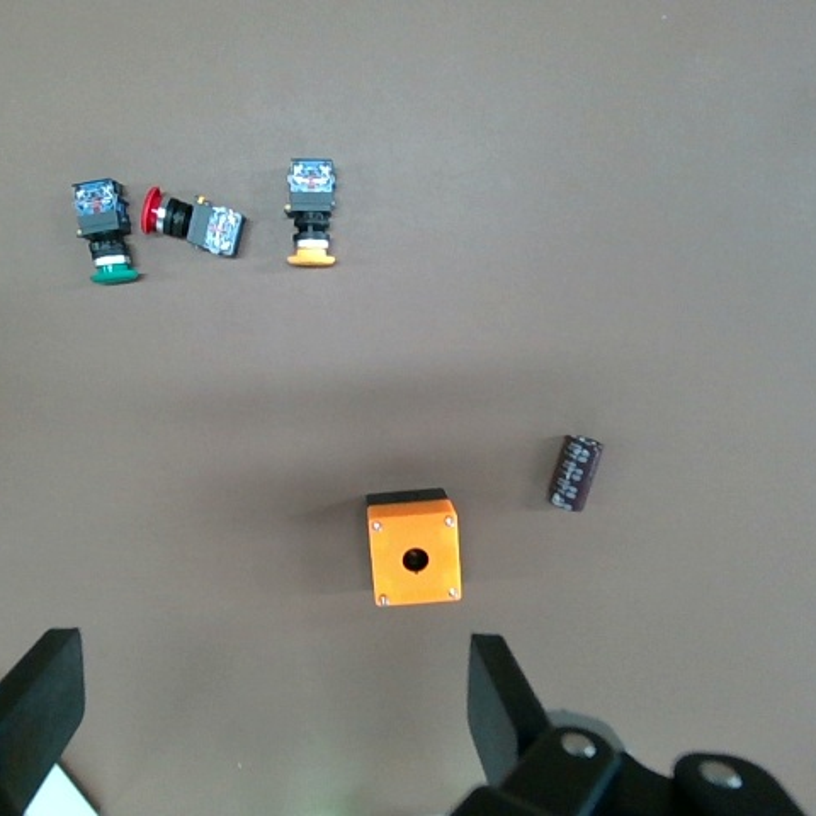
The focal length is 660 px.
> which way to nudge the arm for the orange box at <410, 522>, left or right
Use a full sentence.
Relative to my fingers, the orange box at <410, 522> is on my right.
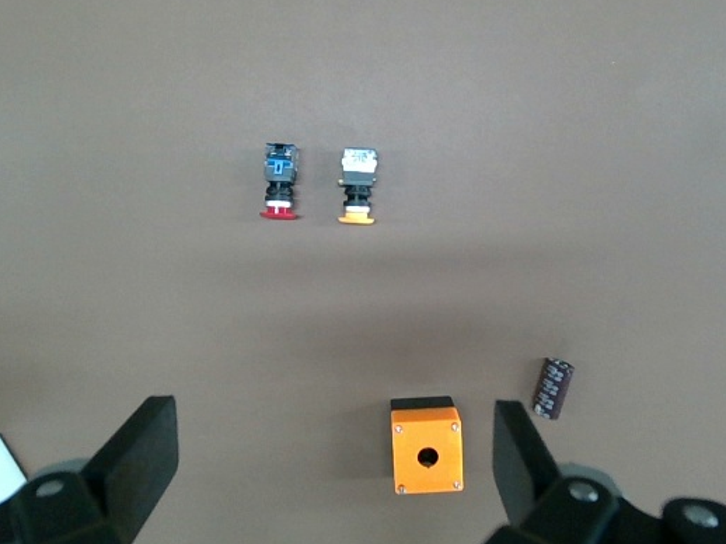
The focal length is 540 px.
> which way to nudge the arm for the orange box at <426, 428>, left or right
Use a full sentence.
Relative to my fingers, the orange box at <426, 428> is on my right.
